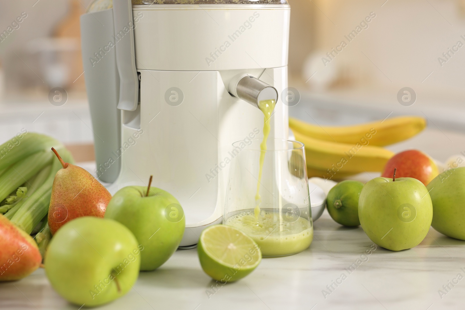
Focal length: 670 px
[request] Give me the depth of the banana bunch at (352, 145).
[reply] 89.2 centimeters
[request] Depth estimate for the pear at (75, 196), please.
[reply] 54.9 centimeters
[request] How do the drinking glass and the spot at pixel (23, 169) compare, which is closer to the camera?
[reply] the drinking glass
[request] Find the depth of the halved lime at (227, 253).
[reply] 50.7 centimeters
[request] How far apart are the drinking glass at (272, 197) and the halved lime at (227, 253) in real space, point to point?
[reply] 6.7 centimeters
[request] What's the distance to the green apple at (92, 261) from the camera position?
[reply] 45.3 centimeters
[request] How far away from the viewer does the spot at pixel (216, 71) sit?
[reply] 58.1 centimeters
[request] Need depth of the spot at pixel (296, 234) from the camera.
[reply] 55.5 centimeters
